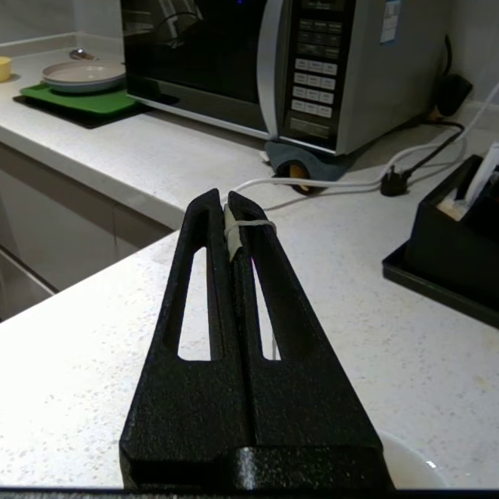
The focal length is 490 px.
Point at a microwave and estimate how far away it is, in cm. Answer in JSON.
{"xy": [283, 47], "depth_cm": 68.5}
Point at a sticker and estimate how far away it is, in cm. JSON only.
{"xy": [393, 0], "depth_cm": 65.6}
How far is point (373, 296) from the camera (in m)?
0.489
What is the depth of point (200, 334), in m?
0.440
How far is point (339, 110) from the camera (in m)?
0.673
